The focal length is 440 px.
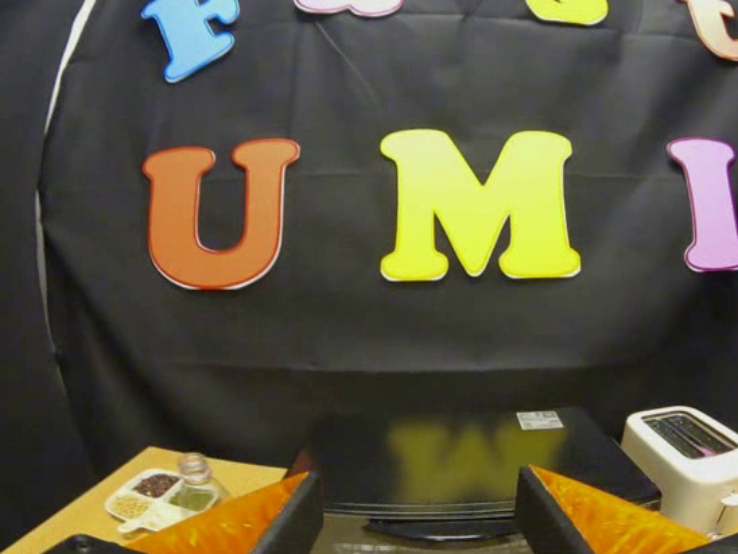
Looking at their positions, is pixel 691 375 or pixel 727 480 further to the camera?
pixel 691 375

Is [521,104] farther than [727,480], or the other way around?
[521,104]

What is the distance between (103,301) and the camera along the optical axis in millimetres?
712

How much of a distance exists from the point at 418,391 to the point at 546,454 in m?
0.362

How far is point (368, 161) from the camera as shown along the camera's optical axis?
2.326 feet

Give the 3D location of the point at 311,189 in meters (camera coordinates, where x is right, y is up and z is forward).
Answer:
(-0.099, 0.167, 0.711)

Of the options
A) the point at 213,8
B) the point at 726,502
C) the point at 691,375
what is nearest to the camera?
the point at 726,502

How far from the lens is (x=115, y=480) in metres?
0.525

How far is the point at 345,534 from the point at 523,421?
0.741 feet

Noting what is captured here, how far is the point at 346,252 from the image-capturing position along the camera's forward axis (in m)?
0.703

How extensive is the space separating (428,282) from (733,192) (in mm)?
611

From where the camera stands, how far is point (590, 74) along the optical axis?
66.8 centimetres

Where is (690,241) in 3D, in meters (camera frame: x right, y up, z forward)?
(0.556, 0.076, 0.598)

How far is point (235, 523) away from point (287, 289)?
0.616 metres

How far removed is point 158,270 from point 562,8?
985 mm

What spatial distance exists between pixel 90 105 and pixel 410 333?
2.744 ft

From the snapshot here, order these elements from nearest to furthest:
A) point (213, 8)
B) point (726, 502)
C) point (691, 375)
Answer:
point (726, 502)
point (691, 375)
point (213, 8)

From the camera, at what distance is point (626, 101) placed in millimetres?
640

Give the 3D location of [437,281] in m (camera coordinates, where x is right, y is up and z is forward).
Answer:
(0.108, -0.007, 0.682)

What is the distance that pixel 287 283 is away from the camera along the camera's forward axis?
70.7 centimetres

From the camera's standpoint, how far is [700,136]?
23.35 inches

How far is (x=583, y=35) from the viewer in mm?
661

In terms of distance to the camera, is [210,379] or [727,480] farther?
[210,379]
